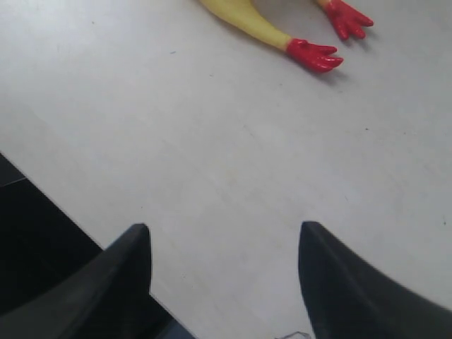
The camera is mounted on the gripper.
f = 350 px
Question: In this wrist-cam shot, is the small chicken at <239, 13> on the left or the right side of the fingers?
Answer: Right, no doubt.

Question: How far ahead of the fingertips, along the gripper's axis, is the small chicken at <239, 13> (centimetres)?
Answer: 22.2 centimetres forward.

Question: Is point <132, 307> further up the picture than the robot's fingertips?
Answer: No.

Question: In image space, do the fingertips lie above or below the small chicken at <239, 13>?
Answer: In the camera image, the fingertips are below the small chicken at <239, 13>.

